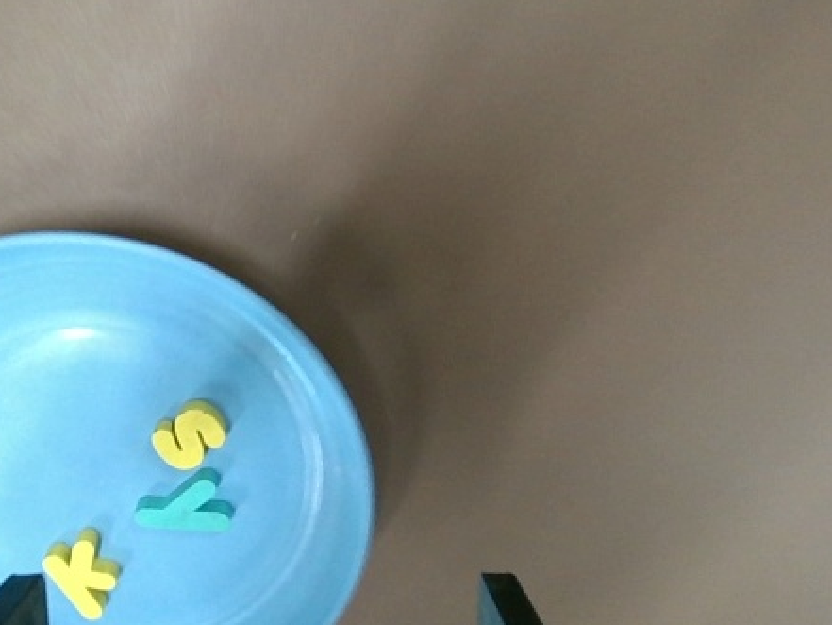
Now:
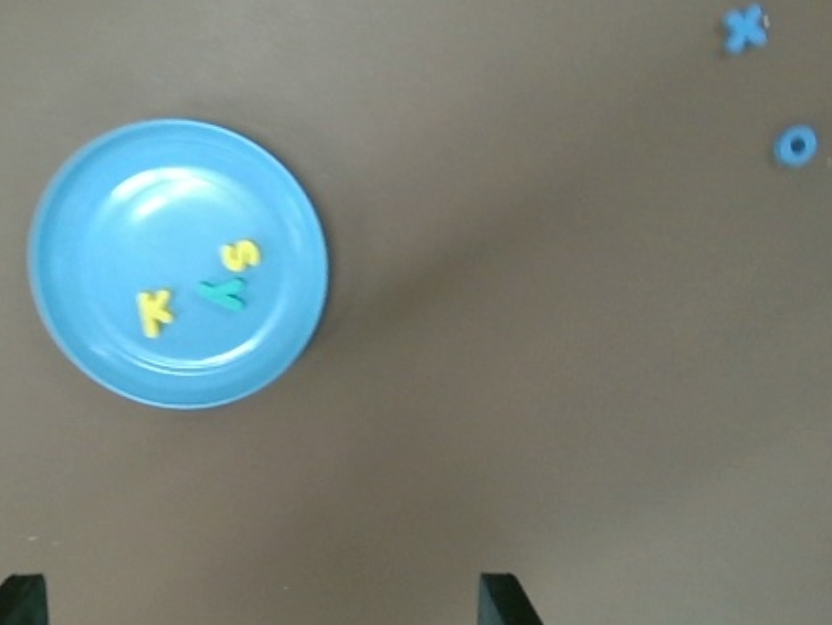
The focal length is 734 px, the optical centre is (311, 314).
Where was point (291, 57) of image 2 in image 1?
[136, 33]
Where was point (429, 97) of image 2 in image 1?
[436, 8]
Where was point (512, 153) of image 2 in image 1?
[635, 58]
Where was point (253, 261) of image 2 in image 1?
[217, 439]
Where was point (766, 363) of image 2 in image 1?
out of view
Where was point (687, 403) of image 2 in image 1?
out of view
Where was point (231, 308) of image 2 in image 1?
[210, 528]
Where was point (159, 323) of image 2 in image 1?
[99, 593]
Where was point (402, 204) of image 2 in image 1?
[454, 233]
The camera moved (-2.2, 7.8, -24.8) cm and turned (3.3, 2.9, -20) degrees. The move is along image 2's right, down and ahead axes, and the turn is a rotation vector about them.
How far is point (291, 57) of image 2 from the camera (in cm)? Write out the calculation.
In image 1: (136, 33)
Lens distortion: small
Without the rotation = (136, 33) rotated by (-3.3, -2.9, 20) degrees = (200, 29)
Shift in x = 200 - 291 = -91 px
Pixels from centre = 200 - 311 = -111 px
Depth = (focal length · move right - pixels from centre · move ahead) / shift = (734 · (-2.2) - (-111) · (-24.8)) / (-91) = (-1614.8 - 2752.8) / (-91) = -4367.6 / (-91) = 48.0 cm
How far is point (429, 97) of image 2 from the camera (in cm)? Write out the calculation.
In image 1: (436, 8)
Lens distortion: small
Without the rotation = (436, 8) rotated by (-3.3, -2.9, 20) degrees = (483, 111)
Shift in x = 483 - 429 = 54 px
Pixels from centre = 483 - 311 = 172 px
Depth = (focal length · move right - pixels from centre · move ahead) / shift = (734 · (-2.2) - 172 · (-24.8)) / 54 = (-1614.8 - (-4265.6)) / 54 = 2650.8 / 54 = 49.1 cm
